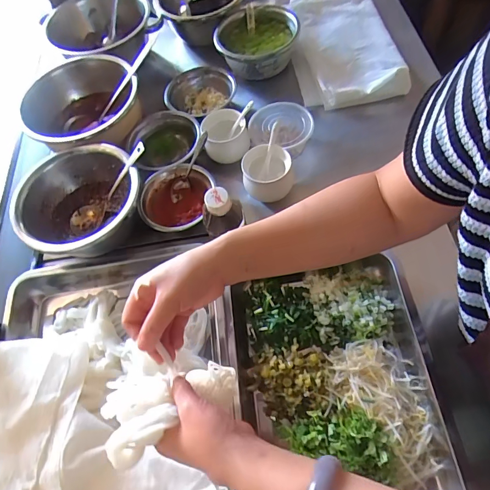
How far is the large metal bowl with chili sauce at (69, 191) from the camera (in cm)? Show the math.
Edge pixels: (10, 202), (137, 202)
True span across the line of sight ≈ 21.6 cm
Apparent span = 137 − 10 = 127 px
Focal length ≈ 370 px
Distance from the camera = focal length × true span ÷ apparent span = 370 × 21.6 ÷ 127 = 62.9 cm
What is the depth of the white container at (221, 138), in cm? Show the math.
Edge pixels: (225, 108), (225, 164)
True span across the line of sight ≈ 10.4 cm
Apparent span = 164 − 108 = 56 px
Distance from the camera = focal length × true span ÷ apparent span = 370 × 10.4 ÷ 56 = 68.7 cm
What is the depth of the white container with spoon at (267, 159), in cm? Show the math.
Edge pixels: (274, 122), (274, 202)
True span across the line of sight ≈ 13.4 cm
Apparent span = 202 − 122 = 80 px
Distance from the camera = focal length × true span ÷ apparent span = 370 × 13.4 ÷ 80 = 62.0 cm
